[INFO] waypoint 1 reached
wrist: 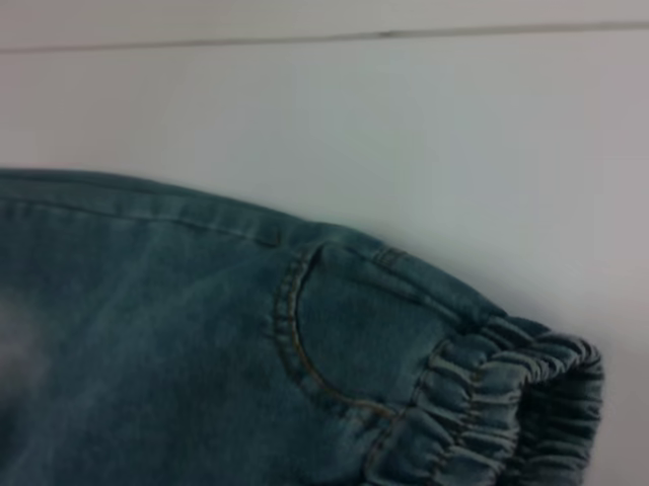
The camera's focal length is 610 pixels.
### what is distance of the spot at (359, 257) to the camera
28.4 cm

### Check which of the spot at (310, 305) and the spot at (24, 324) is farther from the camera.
The spot at (24, 324)

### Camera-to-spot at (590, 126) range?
28.3 cm

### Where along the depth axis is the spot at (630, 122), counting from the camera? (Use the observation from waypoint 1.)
27.7 cm

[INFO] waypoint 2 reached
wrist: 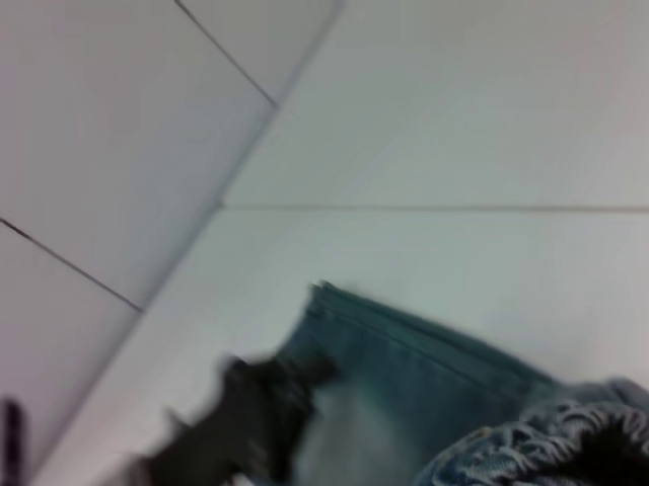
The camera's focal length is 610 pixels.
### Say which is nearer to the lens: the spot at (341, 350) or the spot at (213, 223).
The spot at (341, 350)

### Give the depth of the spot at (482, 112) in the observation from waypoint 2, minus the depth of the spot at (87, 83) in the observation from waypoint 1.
19.9 cm

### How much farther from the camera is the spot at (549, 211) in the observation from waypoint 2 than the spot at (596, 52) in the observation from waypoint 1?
20.2 cm

